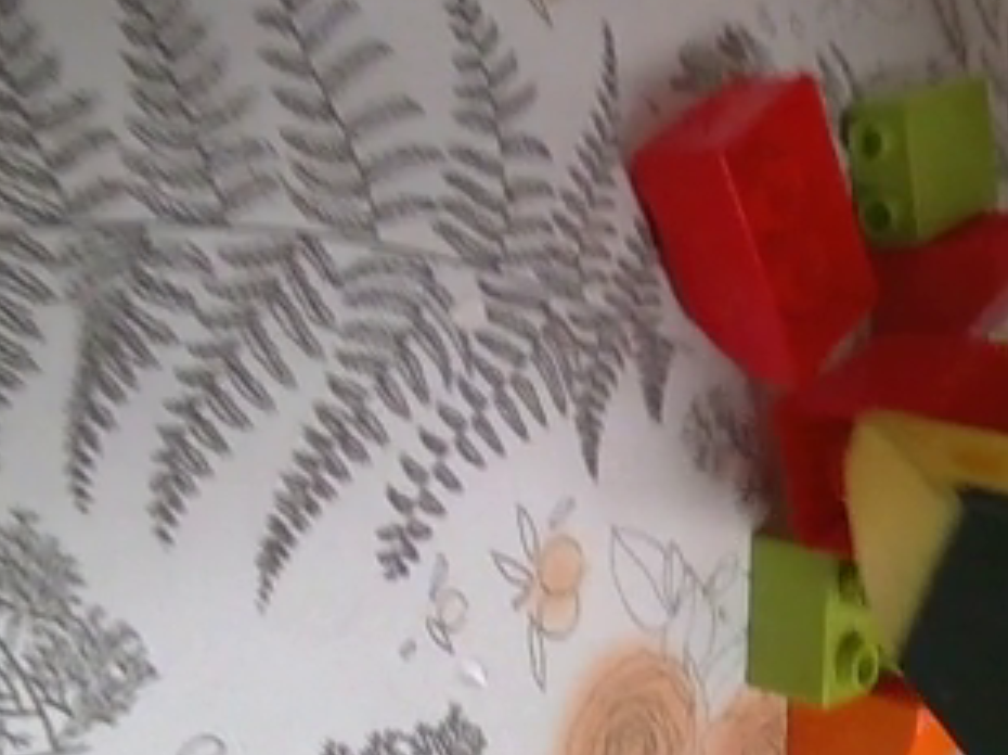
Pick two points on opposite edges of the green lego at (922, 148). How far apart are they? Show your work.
Physical size: about 3.2 cm
Endpoints: (910, 93), (941, 233)
Apparent size = sqrt((941 - 910)^2 + (233 - 93)^2) = 143 px
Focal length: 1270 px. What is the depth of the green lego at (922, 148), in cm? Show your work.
Distance = focal length * physical size / apparent size = 1270 * 3.2 / 143 = 28.4 cm
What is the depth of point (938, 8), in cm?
30.4
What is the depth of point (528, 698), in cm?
21.5
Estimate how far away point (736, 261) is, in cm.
21.9
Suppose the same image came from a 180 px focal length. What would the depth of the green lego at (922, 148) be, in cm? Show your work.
Distance = focal length * physical size / apparent size = 180 * 3.2 / 143 = 4.0 cm
